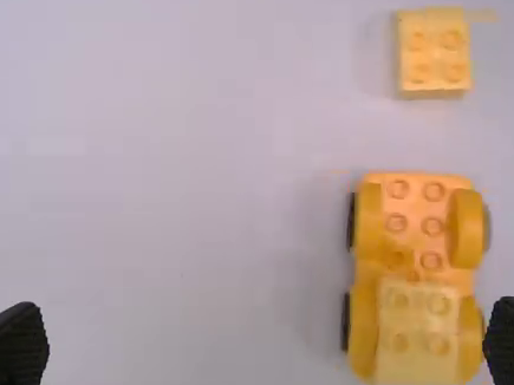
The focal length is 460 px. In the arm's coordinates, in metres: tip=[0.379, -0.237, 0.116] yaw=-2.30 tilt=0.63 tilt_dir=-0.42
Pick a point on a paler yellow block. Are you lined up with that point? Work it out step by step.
Paler yellow block: pixel (417, 338)
Spot straight below the gripper: (327, 266)
Gap right in the picture ≈ 0.039 m
Gap up in the picture ≈ -0.026 m
Picture right, in the arm's axes = (cos(yaw), sin(yaw)) = (cos(-2.30), sin(-2.30)) = (-0.666, -0.746)
Picture up, in the arm's axes = (-sin(yaw), cos(yaw)) = (0.746, -0.666)
Move = gap right * picture right + gap up * picture up = 0.039 * (-0.666, -0.746) + (-0.026) * (0.746, -0.666) = (-0.045, -0.012) m
Target = tip + move = (0.379, -0.237) + (-0.045, -0.012) = (0.334, -0.249) m
Length of the move = sqrt((-0.045)^2 + (-0.012)^2) = 0.047 m
Lined up (within 0.02 m)? 0.047 >= 0.02, so no
